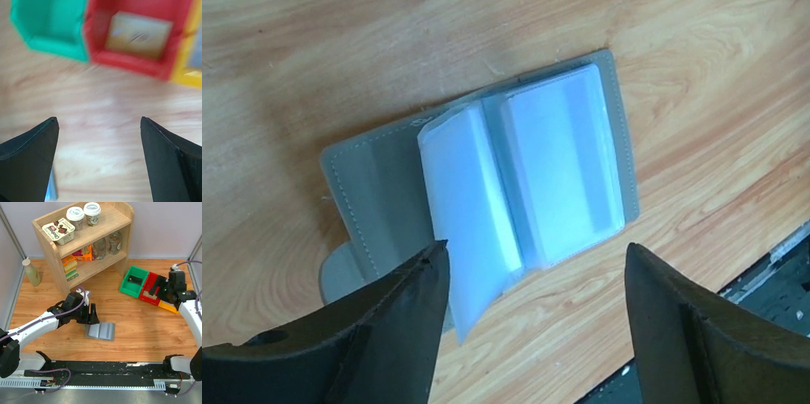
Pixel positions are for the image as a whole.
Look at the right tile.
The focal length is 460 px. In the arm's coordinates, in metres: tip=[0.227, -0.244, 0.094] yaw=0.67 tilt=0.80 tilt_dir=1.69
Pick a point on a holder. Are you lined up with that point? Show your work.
Holder: pixel (528, 177)
Spot straight below the gripper: (466, 205)
Error right in the picture ≈ 0.034 m
Error up in the picture ≈ 0.009 m
Picture right, in the arm's axes = (cos(yaw), sin(yaw)) = (cos(0.67), sin(0.67)) = (0.784, 0.621)
Picture up, in the arm's axes = (-sin(yaw), cos(yaw)) = (-0.621, 0.784)
Move = error right · picture right + error up · picture up = 0.034 · (0.784, 0.621) + 0.009 · (-0.621, 0.784) = (0.021, 0.028) m
New position = tip + move = (0.227, -0.244) + (0.021, 0.028) = (0.248, -0.216) m
Distance to move = √(0.021² + 0.028²) = 0.035 m
Lined up (within 0.02 m)? 0.035 ≥ 0.02, so no
